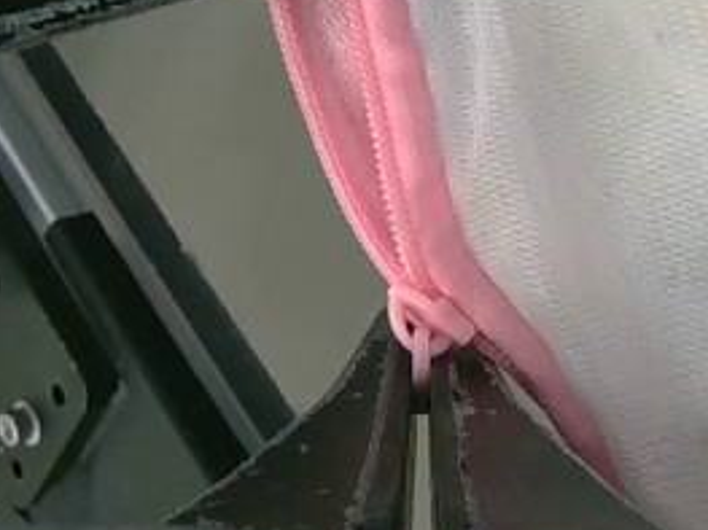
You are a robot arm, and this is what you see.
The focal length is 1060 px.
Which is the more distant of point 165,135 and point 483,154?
Point 165,135.
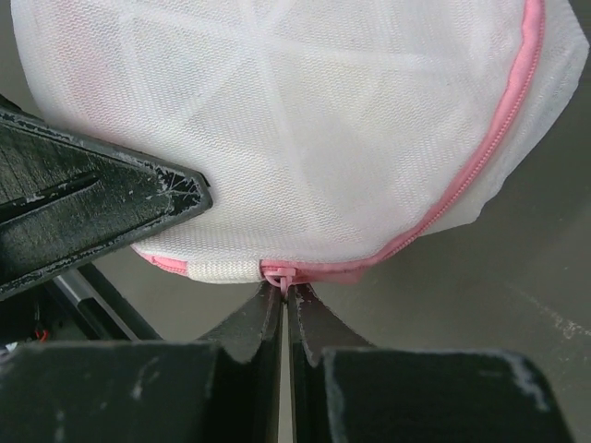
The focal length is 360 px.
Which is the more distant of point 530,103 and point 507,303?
Point 507,303.
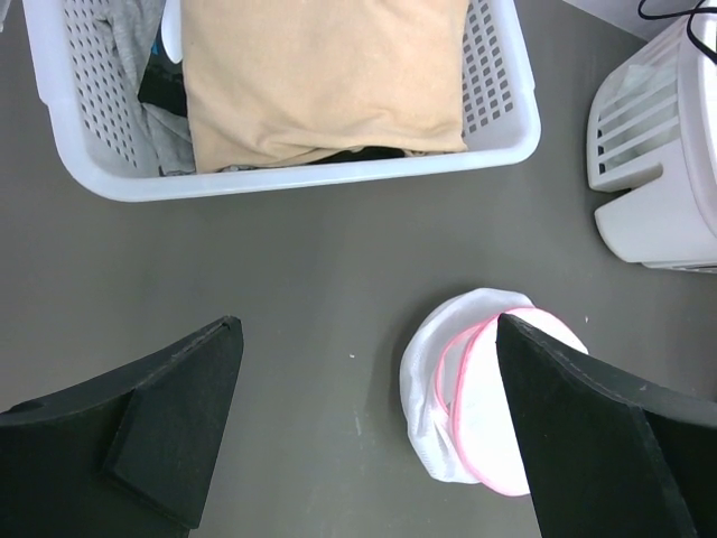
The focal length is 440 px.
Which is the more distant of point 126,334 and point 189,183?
Point 126,334.
